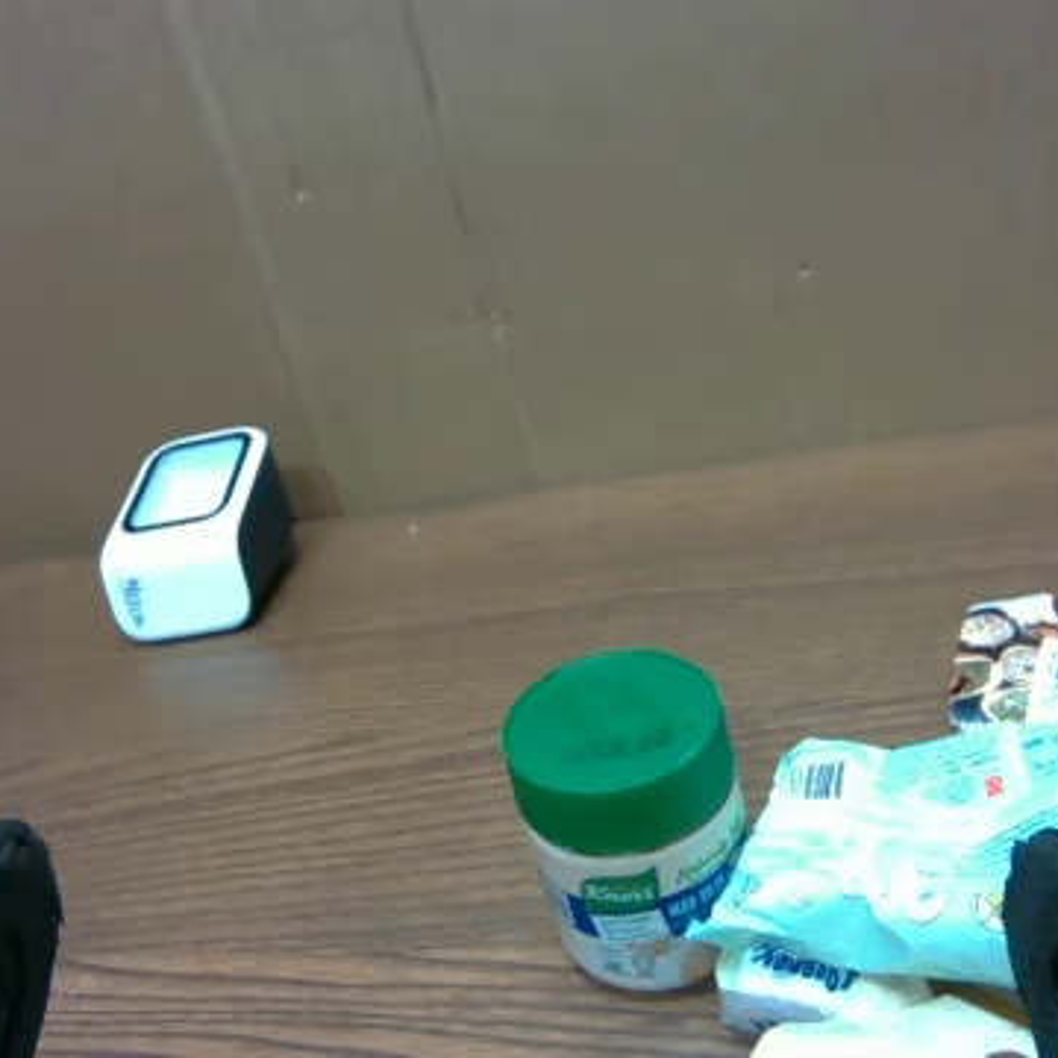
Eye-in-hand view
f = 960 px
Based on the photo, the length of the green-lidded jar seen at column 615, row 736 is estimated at 10.0 cm.
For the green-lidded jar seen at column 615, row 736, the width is 5.9 cm.
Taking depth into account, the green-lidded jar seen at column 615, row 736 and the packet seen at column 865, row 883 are 7.5 cm apart.
